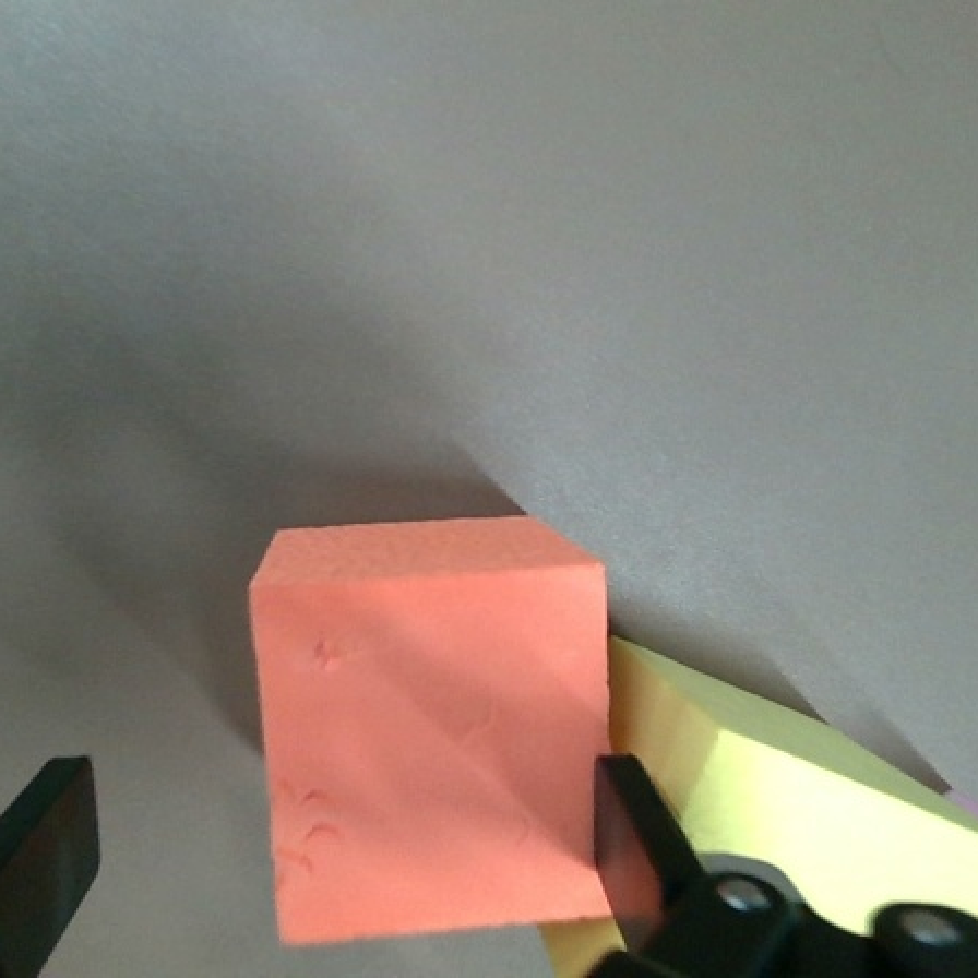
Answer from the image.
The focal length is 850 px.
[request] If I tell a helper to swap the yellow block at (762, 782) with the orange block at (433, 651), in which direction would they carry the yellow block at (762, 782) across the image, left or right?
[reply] Left.
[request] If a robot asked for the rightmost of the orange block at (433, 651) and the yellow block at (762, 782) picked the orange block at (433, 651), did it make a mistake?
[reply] Yes.
